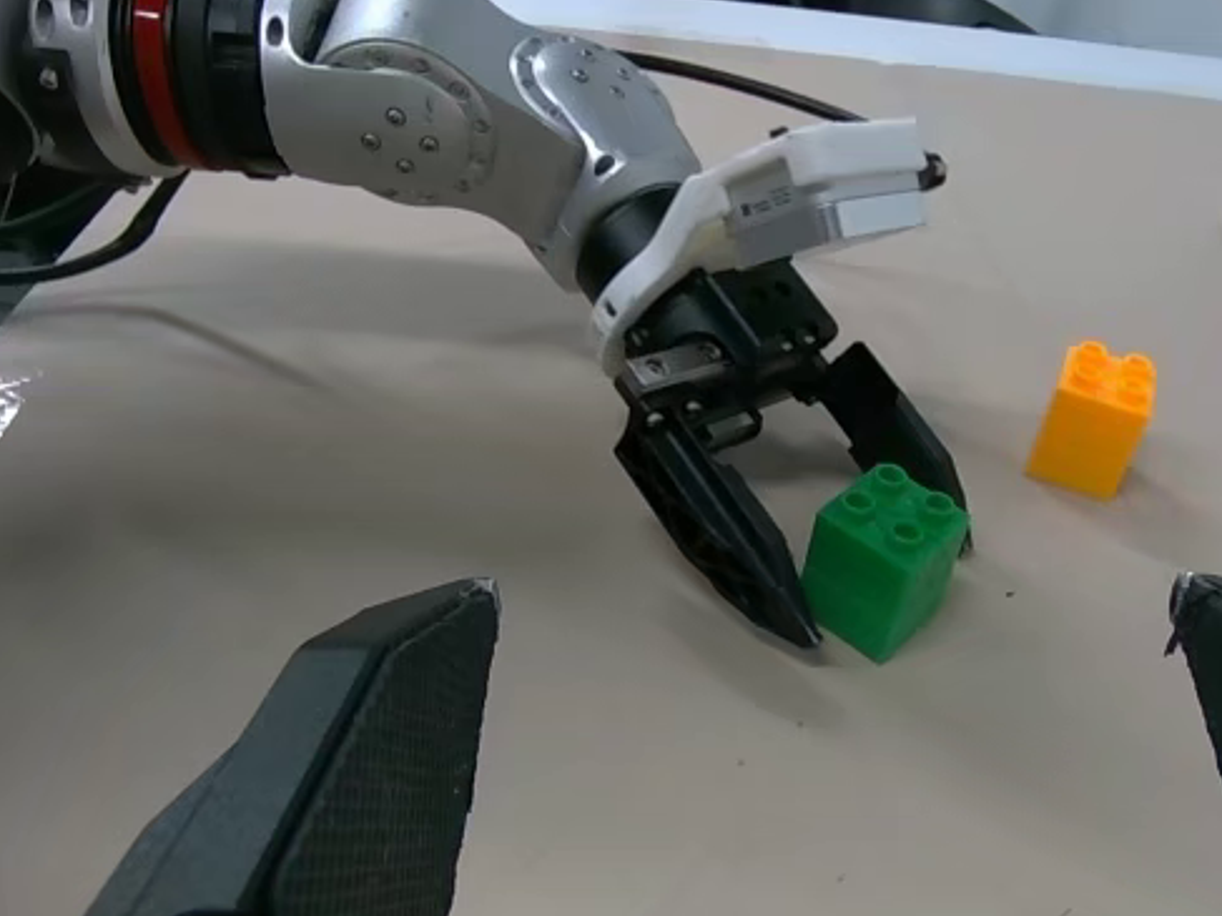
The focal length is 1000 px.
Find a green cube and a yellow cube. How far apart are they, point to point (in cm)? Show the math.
Green cube: pixel (887, 543), depth ≈ 25.0 cm
Yellow cube: pixel (1087, 442), depth ≈ 32.2 cm
Difference in the image plane ≈ 8.1 cm
Depth difference = 32.2 - 25.0 = 7.2 cm
Straight-line distance = sqrt(difference in the image plane^2 + depth difference^2) = sqrt(8.1^2 + 7.2^2) = 10.8 cm
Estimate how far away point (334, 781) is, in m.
0.065
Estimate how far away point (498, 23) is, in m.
0.280
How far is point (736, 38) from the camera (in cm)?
65.2
